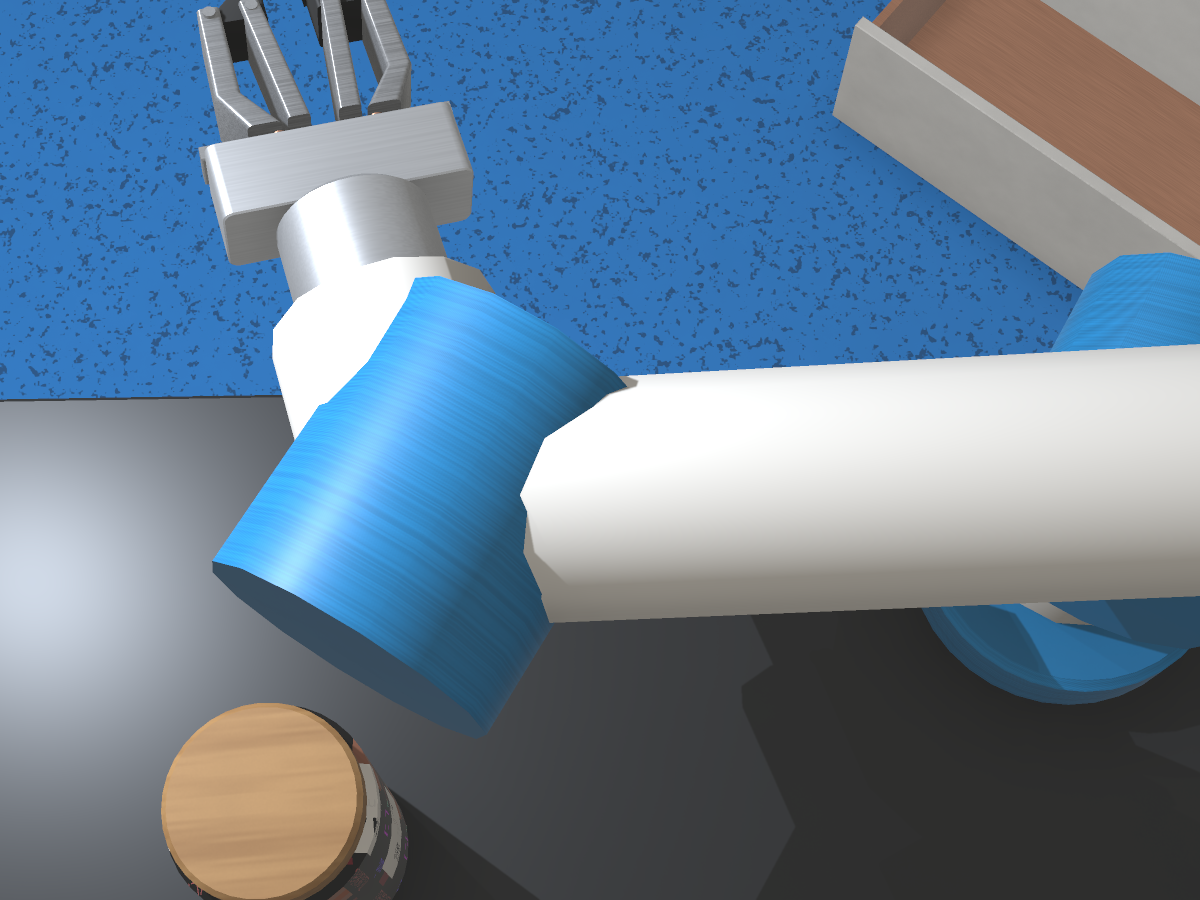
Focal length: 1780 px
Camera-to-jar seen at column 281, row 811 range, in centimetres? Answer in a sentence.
It's about 61.0 centimetres away.
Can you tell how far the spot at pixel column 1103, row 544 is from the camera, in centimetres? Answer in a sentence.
I'd say 50.5 centimetres.
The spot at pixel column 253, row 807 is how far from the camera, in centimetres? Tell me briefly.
Close to 61.1 centimetres.
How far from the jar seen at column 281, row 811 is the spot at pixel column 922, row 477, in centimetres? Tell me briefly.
roughly 25.5 centimetres
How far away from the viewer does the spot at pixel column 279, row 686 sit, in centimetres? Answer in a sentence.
The depth is 76.7 centimetres.
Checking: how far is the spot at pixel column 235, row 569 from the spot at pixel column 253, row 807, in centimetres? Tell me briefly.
Estimated: 12.8 centimetres.
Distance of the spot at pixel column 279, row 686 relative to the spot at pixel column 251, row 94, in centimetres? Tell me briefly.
~107.6 centimetres
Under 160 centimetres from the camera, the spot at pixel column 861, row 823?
yes
